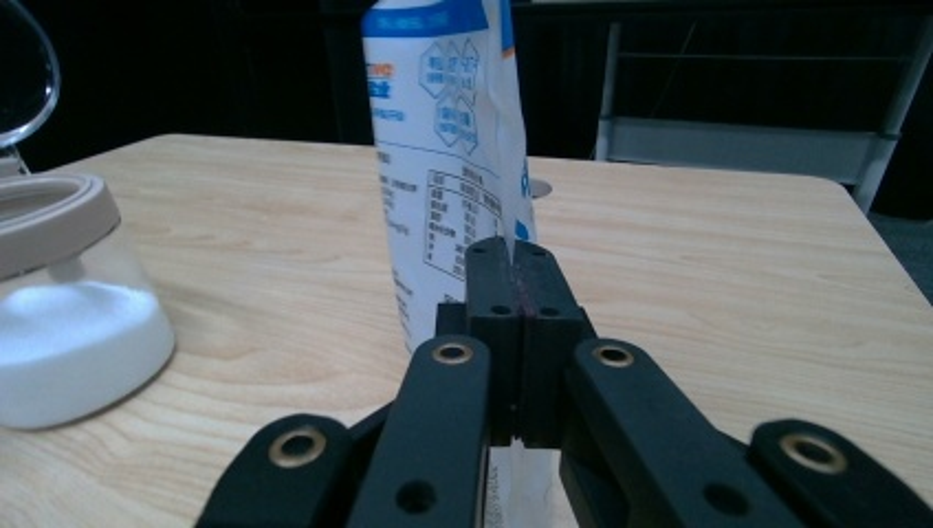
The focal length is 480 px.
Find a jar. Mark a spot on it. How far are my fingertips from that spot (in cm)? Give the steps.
Where the fingertips would meet: at (503, 291), depth ≈ 11.2 cm
Jar: at (86, 328), depth ≈ 20.3 cm
Ahead = object depth - fingertip depth = 20.3 - 11.2 = 9.1 cm
Right of the fingertips ≈ -17.1 cm
Down from the fingertips ≈ 2.1 cm
Straight-line distance = sqrt(ahead^2 + right^2 + down^2) = sqrt(9.1^2 + (-17.1)^2 + 2.1^2) = 19.5 cm
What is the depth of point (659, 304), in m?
0.263
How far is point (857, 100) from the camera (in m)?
1.250
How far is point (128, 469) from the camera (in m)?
0.190
